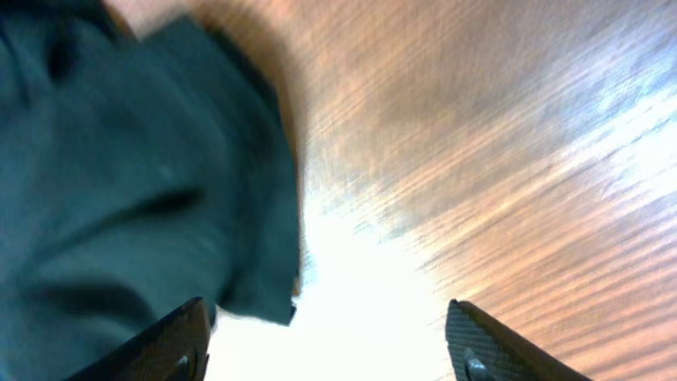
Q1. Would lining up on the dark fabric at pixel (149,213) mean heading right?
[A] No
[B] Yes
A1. A

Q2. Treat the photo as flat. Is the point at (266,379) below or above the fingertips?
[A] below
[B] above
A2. A

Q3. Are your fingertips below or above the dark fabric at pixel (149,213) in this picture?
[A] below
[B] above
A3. A

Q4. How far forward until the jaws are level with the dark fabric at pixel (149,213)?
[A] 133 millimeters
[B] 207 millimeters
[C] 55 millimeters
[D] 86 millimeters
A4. D

